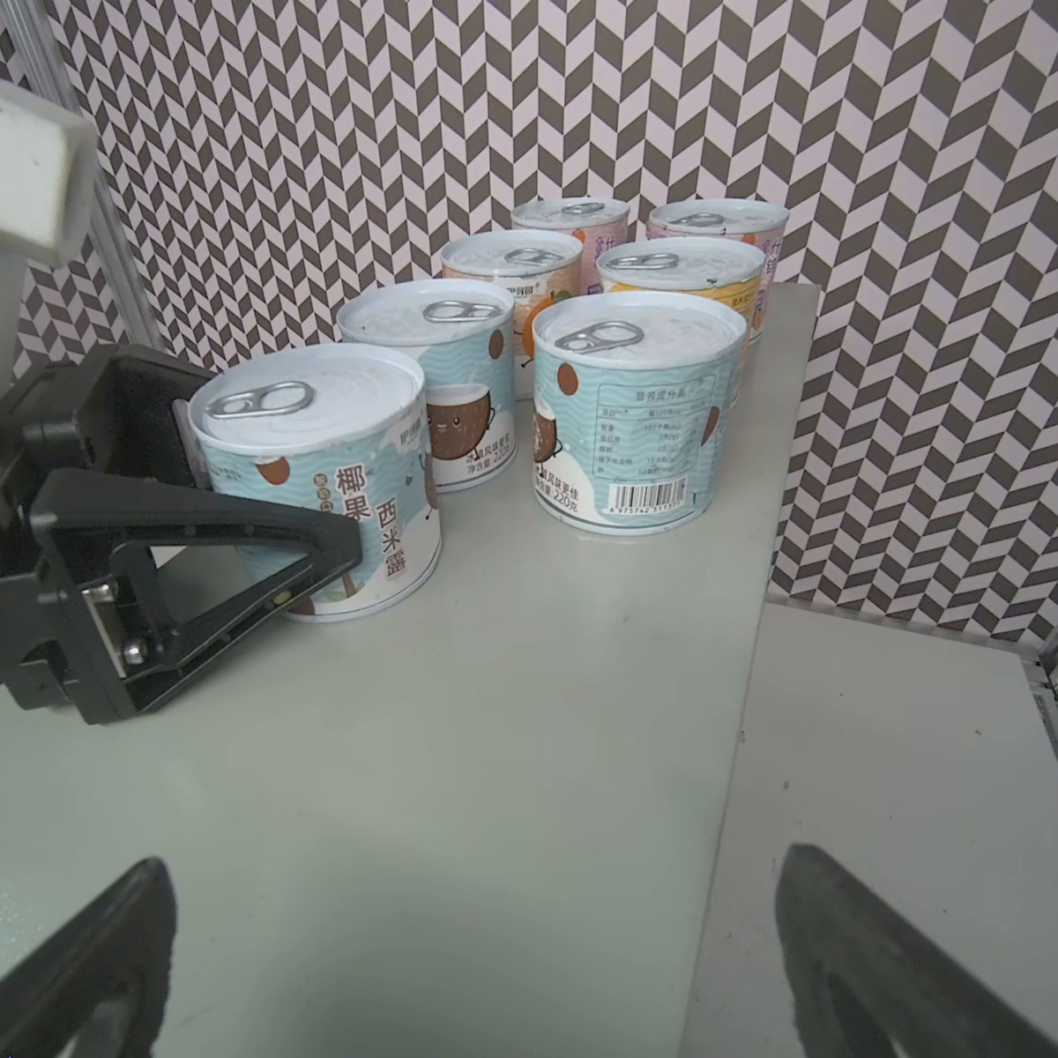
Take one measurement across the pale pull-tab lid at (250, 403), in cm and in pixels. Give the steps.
Physical size: about 3.5 cm
Edge pixels: (205, 411), (314, 393)
Apparent size = sqrt((314 - 205)^2 + (411 - 393)^2) = 110 px
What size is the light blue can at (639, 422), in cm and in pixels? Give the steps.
Physical size: about 9.0 cm
Edge pixels: (639, 533), (640, 292)
Apparent size = sqrt((640 - 639)^2 + (533 - 292)^2) = 241 px
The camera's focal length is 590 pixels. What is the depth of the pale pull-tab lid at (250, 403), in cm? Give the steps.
Distance from the camera = focal length * physical size / apparent size = 590 * 3.5 / 110 = 18.8 cm
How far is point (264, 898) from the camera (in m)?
0.133
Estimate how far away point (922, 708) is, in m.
0.574
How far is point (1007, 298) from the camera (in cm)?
48.4
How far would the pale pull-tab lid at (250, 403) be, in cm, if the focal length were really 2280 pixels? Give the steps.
Distance from the camera = focal length * physical size / apparent size = 2280 * 3.5 / 110 = 72.5 cm
